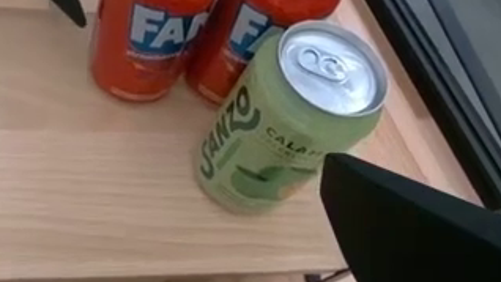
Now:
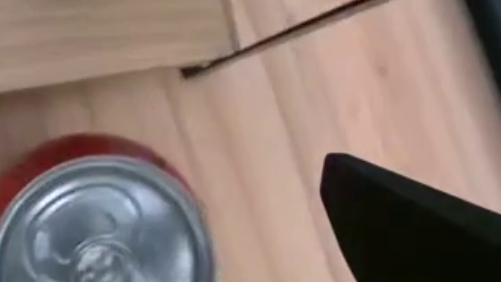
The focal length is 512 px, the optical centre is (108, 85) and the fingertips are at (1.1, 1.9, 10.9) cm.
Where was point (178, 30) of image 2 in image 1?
[308, 246]
